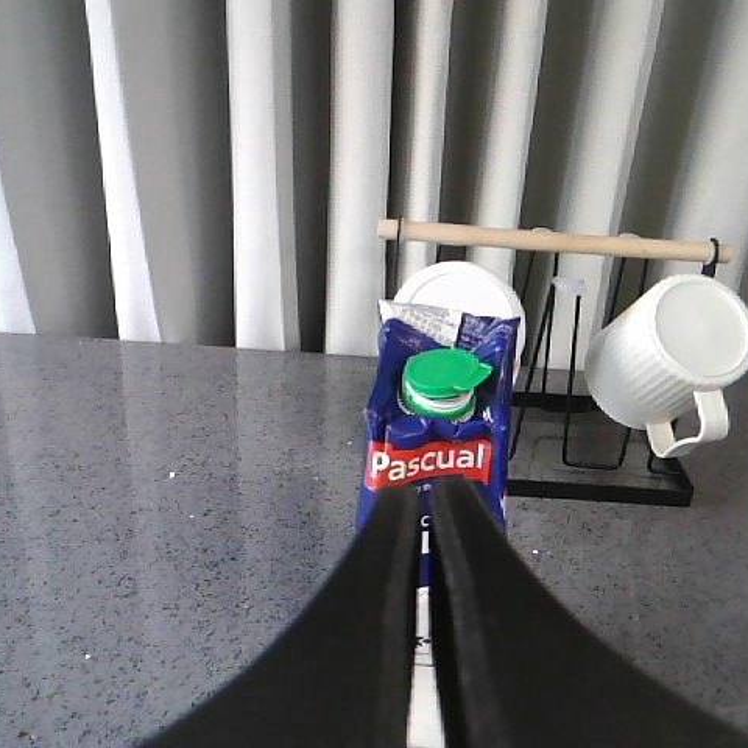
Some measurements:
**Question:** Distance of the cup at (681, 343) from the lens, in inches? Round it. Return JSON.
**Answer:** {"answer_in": 18}

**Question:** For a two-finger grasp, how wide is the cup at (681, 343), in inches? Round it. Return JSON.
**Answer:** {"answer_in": 5}

